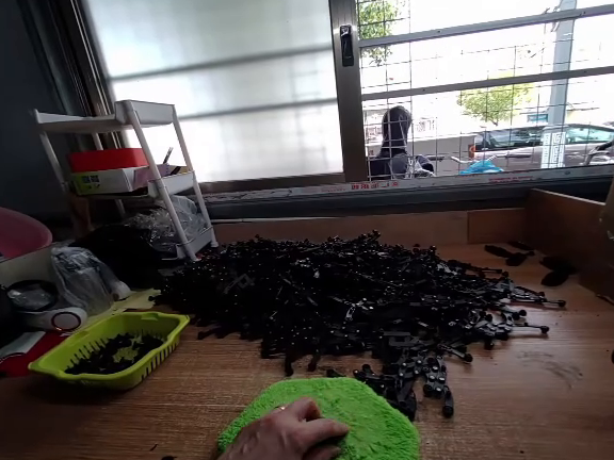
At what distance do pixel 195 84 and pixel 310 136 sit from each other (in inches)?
15.64

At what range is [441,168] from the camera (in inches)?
74.72

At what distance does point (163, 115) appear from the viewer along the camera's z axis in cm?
84.5

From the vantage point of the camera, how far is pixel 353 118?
0.906m

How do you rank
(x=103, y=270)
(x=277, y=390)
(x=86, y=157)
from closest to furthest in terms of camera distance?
(x=277, y=390), (x=103, y=270), (x=86, y=157)

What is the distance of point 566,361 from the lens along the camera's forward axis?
0.472 m

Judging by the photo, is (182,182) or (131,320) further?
(182,182)

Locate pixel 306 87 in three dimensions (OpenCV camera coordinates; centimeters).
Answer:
(-0.4, -54.6, 95.6)

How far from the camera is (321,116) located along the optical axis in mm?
999

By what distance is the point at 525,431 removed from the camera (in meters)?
0.367

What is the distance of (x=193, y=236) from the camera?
0.917 m

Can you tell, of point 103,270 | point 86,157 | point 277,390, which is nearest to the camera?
point 277,390

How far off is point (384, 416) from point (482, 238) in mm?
786

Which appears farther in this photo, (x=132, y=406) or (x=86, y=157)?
(x=86, y=157)

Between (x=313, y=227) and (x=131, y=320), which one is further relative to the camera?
(x=313, y=227)

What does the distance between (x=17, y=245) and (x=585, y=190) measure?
1597 millimetres

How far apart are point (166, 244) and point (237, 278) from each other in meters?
0.336

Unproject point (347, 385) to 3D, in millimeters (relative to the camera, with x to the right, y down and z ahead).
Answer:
(48, 250, 415)

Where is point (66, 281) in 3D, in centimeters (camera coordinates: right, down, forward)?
(-49.0, 14.0, 65.9)

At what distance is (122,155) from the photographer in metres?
0.813

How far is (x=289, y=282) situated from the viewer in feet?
2.077

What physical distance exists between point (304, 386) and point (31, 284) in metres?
0.700

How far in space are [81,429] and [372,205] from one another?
2.676 ft
